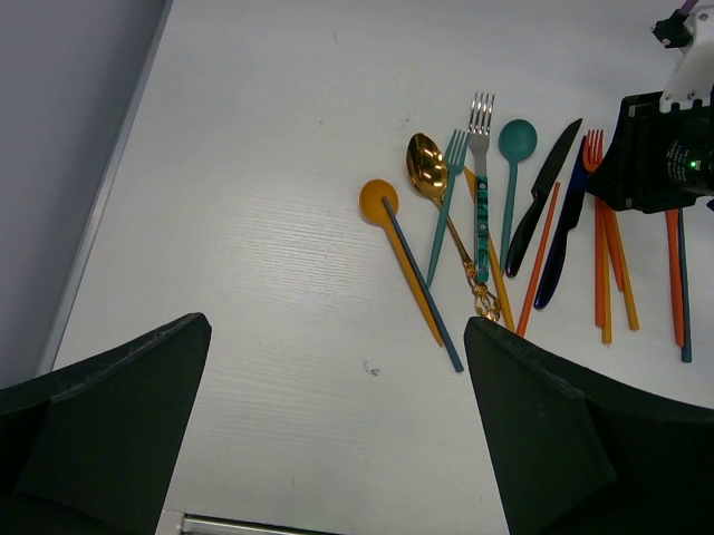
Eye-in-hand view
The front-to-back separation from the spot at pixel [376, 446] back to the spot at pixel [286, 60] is 10.1cm.
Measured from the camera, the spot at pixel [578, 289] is 43.9cm away.
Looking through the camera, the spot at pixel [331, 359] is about 40.5cm away.
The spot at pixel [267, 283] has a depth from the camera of 42.0cm.
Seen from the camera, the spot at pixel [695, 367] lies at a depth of 42.6cm.
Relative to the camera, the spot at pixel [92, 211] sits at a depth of 43.4cm.
